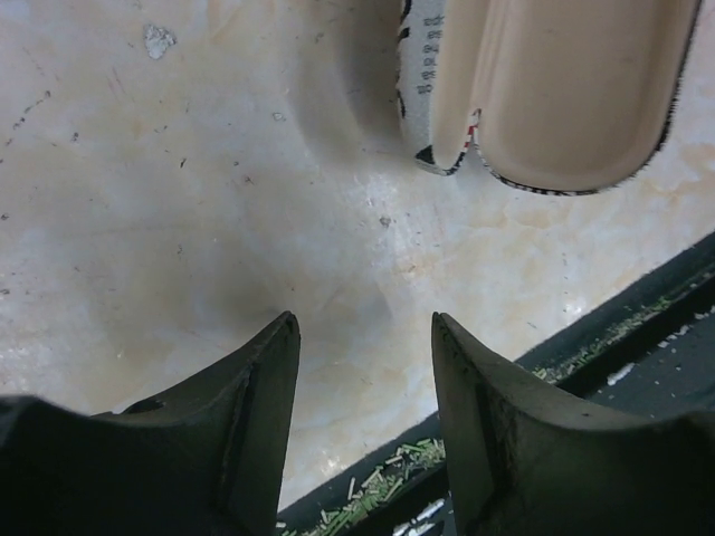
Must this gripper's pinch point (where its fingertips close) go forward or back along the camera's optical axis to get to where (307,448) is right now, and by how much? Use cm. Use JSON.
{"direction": "forward", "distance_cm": 1.9}

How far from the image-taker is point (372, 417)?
0.176 metres

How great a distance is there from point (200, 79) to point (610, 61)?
0.414ft

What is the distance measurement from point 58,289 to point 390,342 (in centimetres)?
11.2

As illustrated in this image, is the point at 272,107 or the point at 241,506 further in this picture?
the point at 272,107

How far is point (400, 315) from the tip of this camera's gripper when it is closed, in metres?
0.026

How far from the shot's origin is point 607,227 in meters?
0.200

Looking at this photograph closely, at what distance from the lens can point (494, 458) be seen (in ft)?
0.252

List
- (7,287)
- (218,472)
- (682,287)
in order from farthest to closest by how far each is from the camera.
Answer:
(682,287) → (7,287) → (218,472)

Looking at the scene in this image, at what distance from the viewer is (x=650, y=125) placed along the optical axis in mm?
132

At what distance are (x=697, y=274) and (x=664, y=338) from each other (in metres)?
0.051

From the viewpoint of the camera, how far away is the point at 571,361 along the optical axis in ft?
0.763

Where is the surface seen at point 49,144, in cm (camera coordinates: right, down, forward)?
(-8.7, -3.5, 12.0)

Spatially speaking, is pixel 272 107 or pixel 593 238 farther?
pixel 593 238

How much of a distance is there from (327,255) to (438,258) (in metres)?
0.045

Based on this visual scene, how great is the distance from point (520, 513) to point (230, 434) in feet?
0.165

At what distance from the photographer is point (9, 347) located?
12.7 cm

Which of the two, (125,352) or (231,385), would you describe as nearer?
(231,385)

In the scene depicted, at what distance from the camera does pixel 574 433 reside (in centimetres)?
4.7

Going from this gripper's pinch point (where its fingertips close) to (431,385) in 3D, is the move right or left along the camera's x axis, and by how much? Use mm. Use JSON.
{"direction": "right", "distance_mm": 28}

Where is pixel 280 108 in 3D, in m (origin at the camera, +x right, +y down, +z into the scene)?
(-0.026, -0.051, 0.140)

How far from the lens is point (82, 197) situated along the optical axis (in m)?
0.125

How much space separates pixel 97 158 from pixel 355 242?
0.277ft

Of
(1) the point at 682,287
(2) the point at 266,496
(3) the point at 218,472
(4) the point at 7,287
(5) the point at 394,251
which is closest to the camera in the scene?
(3) the point at 218,472

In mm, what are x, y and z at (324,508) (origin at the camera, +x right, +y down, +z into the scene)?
(-17, 109, 196)

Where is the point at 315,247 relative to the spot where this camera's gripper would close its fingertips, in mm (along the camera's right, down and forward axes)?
(-18, -27, 4)

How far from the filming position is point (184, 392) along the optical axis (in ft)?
0.273
